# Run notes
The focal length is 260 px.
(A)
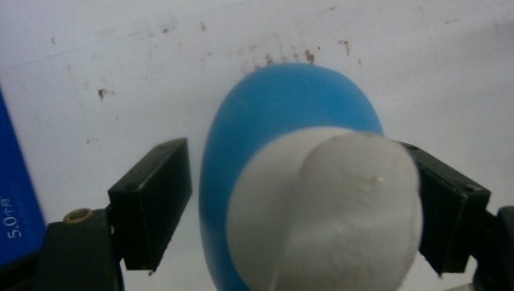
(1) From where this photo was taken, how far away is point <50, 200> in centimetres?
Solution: approx. 22.6cm
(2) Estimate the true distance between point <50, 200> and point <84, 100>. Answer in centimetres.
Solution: approx. 9.2cm
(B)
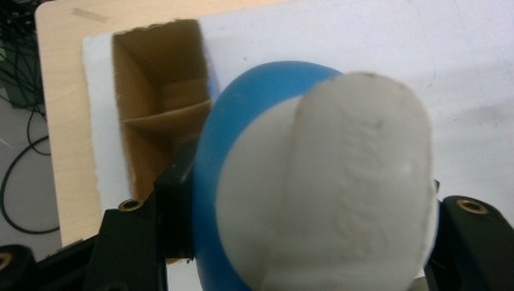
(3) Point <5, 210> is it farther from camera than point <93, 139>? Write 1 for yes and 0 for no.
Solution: 1
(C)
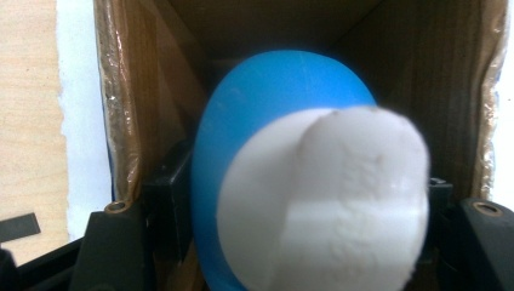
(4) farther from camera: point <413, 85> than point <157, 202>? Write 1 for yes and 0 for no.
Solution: 1
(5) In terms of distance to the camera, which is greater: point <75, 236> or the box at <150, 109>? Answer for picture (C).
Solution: point <75, 236>
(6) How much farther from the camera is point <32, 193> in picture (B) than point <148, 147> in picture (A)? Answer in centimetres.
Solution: 91.6cm
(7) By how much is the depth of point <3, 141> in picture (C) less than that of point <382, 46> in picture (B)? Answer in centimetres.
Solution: 20.9cm
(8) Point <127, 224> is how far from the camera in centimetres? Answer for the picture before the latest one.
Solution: approx. 6.7cm
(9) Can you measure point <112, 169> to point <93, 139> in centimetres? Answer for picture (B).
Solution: approx. 6.2cm
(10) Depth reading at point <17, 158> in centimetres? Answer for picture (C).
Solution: approx. 25.1cm
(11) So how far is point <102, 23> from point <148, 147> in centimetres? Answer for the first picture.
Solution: approx. 11.0cm
